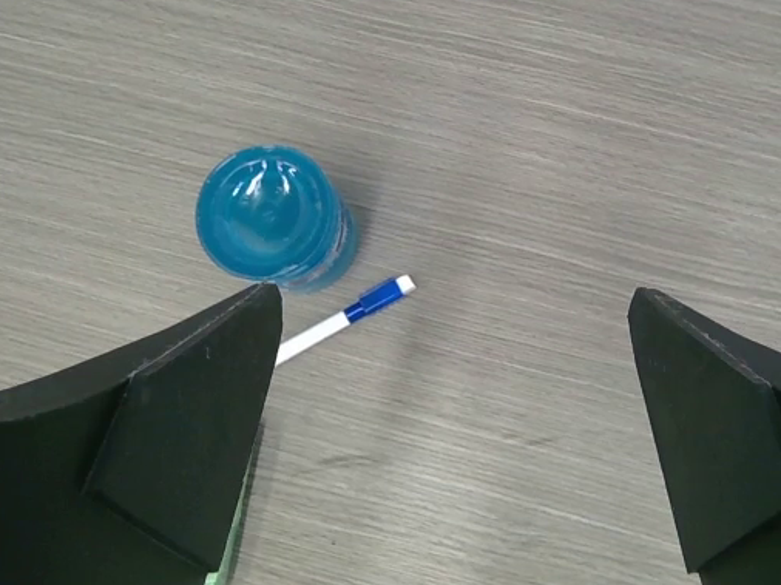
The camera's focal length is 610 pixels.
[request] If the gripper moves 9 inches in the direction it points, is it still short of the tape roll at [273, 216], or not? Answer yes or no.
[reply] No.
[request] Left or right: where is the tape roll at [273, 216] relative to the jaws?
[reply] left
